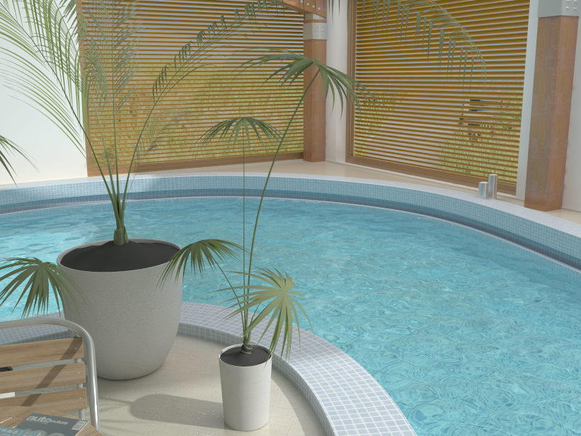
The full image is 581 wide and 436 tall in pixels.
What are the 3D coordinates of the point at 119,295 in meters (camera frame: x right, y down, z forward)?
(-0.85, 0.38, 3.09)

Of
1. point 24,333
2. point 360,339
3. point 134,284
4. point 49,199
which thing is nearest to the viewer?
point 134,284

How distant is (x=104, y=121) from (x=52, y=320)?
16.3 metres

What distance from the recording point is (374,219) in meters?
8.14

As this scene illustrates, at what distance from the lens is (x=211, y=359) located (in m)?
3.59

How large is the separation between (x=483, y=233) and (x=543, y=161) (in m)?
1.07

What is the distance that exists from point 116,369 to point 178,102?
47.9 feet

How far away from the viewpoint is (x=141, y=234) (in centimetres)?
739

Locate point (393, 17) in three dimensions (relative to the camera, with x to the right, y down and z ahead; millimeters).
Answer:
(1692, -3312, 10344)

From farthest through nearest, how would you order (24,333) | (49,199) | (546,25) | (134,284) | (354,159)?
(354,159), (49,199), (546,25), (24,333), (134,284)

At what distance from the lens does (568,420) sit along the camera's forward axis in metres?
3.47

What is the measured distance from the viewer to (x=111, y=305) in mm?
3098

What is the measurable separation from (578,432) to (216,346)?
2.02m

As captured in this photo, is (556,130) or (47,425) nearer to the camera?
(47,425)

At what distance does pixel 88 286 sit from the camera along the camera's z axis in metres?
3.08

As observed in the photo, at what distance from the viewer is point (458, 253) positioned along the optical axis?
661 centimetres

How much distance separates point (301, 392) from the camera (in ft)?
10.5

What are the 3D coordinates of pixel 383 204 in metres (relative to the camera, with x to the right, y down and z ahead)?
(1.31, -0.20, 8.88)

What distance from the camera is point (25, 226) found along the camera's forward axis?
25.6ft

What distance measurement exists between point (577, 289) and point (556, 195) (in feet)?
7.23

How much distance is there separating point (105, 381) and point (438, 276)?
349cm

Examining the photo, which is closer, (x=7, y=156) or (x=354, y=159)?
(x=7, y=156)

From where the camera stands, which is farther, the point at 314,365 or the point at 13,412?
the point at 314,365
